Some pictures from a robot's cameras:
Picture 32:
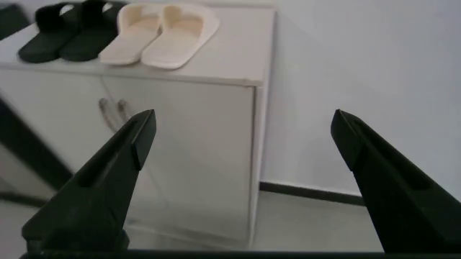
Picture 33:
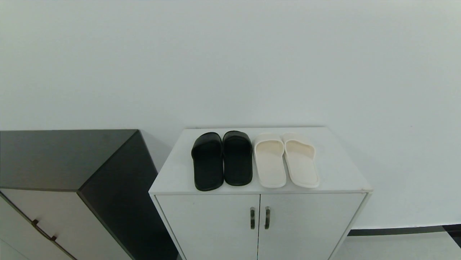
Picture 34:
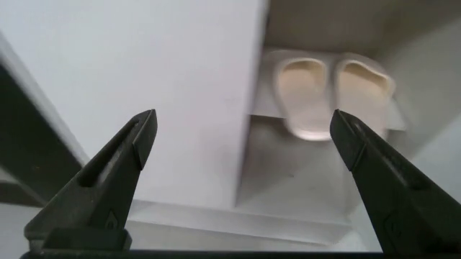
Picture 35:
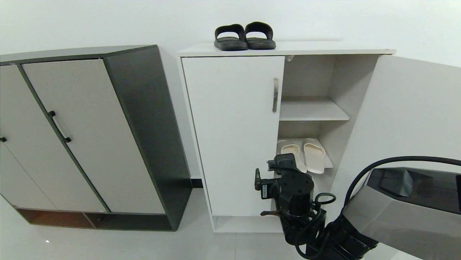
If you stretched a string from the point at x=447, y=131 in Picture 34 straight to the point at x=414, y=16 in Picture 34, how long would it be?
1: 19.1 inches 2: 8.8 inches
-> 2
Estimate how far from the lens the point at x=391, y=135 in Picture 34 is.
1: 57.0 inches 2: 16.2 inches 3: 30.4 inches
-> 2
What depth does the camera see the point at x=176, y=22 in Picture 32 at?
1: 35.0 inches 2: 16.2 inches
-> 2
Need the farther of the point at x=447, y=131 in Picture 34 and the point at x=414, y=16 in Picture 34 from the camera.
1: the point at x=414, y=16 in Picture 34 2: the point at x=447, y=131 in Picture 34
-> 1
